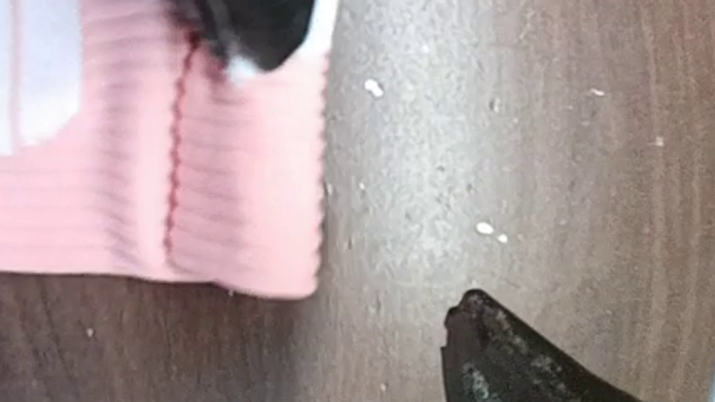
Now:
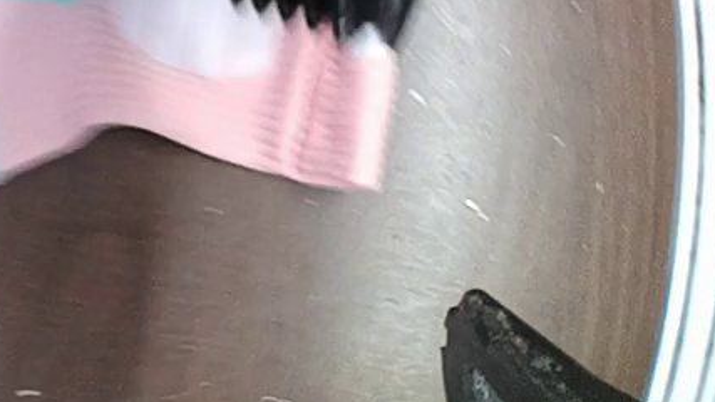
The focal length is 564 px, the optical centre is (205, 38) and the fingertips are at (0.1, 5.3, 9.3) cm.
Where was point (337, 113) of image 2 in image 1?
[219, 171]
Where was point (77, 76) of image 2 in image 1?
out of view
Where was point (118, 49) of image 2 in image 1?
out of view
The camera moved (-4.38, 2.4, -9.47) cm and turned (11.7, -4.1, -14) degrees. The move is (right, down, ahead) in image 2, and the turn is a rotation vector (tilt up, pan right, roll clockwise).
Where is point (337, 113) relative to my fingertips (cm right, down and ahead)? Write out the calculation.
Same point in image 1: (219, 171)
Lens distortion: small
Corrected for the turn = (219, 171) rotated by (-11.7, 4.1, 14) degrees = (212, 304)
Parallax in y = 304 - 113 = 191 px
Pixels from centre = 304 - 38 = 266 px
Depth = (focal length × move down - pixels from centre × move ahead) / parallax = (564 × 2.4 - 266 × (-9.47)) / 191 = (1353.6 - (-2519.02)) / 191 = 3872.62 / 191 = 20.3 cm
Right of the camera = (x - centre x) × depth / focal length = (337 - 205) × 20.3 / 564 = 4.8 cm
Down from the camera = (y - centre y) × depth / focal length = (113 - 38) × 20.3 / 564 = 2.7 cm
From the fingertips = (right, down, depth) - fingertips = (4.8, 2.7, 20.3) - (0.1, 5.3, 9.3) = (4.7, -2.6, 11.0) cm
Between the fingers? no
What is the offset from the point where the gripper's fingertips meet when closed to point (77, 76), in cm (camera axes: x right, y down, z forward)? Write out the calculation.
Same point in image 1: out of view, so can't triangulate
Estimated depth ≈ 20.5 cm
Right of the camera = (x - centre x) × depth / focal length = (77 - 205) × 20.5 / 564 = -4.7 cm
Down from the camera = (y - centre y) × depth / focal length = (76 - 38) × 20.5 / 564 = 1.4 cm
From the fingertips = (right, down, depth) - fingertips = (-4.7, 1.4, 20.5) - (0.1, 5.3, 9.3) = (-4.8, -3.9, 11.2) cm
Between the fingers? no
